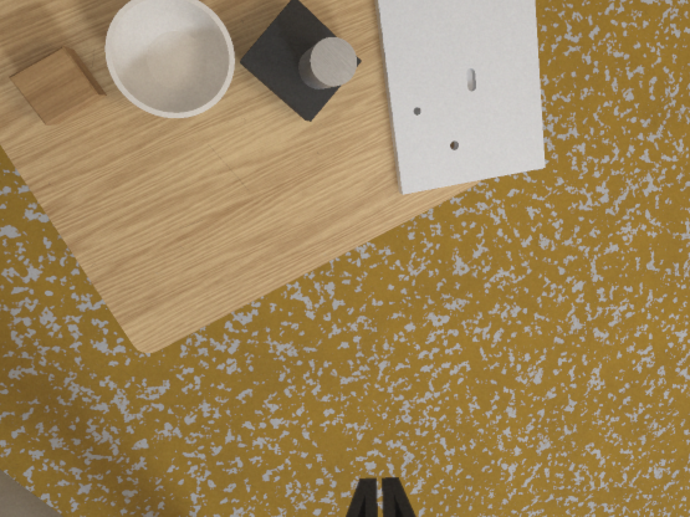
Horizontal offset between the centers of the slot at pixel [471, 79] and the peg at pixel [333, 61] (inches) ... 5.5 inches
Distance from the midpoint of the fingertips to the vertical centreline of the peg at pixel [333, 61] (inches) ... 4.6 inches
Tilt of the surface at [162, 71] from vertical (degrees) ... 90°
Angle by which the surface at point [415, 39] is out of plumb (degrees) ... 90°
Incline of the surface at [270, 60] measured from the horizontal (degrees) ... 0°
